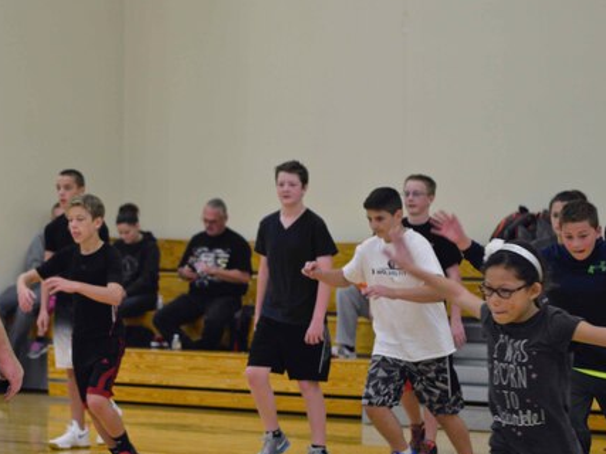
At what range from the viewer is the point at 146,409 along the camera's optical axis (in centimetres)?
1582

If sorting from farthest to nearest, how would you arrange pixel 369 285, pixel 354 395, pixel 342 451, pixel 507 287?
pixel 354 395 > pixel 342 451 > pixel 369 285 > pixel 507 287

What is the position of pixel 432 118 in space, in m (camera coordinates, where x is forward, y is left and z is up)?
(17.18, -1.24, 1.05)

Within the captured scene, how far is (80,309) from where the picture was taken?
424 inches

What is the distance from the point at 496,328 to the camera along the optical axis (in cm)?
638

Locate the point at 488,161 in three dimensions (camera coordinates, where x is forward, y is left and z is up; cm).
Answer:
(1692, -176, 62)

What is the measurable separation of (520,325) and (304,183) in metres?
5.19

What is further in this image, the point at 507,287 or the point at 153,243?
the point at 153,243

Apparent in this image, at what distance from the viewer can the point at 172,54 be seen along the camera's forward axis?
18466 millimetres

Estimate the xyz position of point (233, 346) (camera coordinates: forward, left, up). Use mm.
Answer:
(16380, 651, -1126)

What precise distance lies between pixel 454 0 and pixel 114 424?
796 centimetres

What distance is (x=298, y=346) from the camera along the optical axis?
11.4 meters

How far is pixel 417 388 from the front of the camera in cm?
1066

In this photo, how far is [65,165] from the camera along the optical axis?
17958mm

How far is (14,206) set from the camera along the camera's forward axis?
56.8ft

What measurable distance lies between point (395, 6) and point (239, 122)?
2.03 meters

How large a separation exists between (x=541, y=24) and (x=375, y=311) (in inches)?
267

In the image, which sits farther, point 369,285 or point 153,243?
point 153,243

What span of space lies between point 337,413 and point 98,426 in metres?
5.34

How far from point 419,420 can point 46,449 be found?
2890mm

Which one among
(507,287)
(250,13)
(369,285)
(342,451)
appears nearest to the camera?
(507,287)

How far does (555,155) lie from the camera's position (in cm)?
1666
